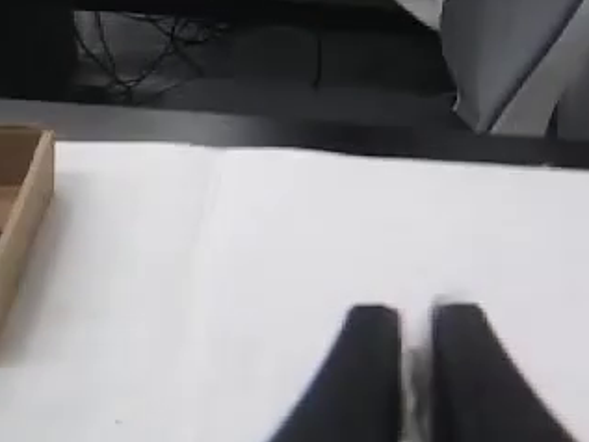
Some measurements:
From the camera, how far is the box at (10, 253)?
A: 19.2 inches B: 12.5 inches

A

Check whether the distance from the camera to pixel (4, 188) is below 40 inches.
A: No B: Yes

B

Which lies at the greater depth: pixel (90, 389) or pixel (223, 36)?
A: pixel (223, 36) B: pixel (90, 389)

A

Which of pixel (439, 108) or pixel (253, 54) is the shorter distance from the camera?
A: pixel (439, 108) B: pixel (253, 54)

A

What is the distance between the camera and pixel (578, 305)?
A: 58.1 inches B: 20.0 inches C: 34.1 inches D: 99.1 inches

B

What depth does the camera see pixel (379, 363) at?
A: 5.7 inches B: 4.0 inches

B

